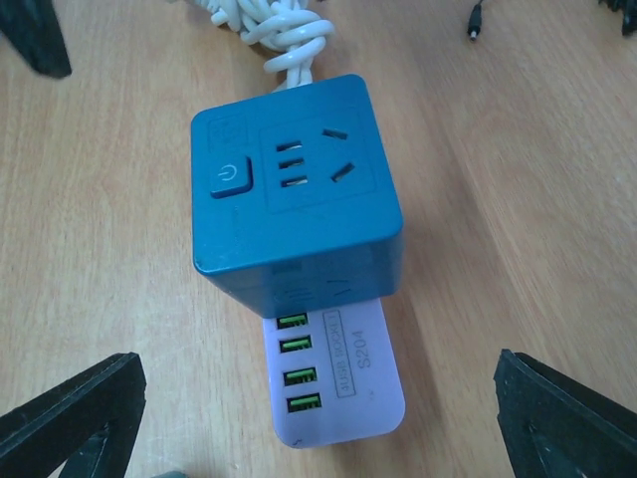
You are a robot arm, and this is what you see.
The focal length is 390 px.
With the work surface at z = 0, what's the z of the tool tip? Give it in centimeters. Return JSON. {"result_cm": 8.5}
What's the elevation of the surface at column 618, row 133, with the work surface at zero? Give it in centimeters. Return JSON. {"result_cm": 0.0}
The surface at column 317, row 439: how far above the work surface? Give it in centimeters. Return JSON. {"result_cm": 3.1}
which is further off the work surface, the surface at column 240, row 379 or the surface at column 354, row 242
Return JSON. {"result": "surface at column 354, row 242"}
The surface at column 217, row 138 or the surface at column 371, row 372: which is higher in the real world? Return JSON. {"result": "surface at column 217, row 138"}
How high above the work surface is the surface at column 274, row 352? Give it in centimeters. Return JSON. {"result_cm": 3.1}
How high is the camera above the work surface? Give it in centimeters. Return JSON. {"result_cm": 18.5}
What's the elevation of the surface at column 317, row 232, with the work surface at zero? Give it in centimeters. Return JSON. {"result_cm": 9.1}
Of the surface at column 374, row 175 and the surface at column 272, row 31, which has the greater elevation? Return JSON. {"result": "surface at column 374, row 175"}
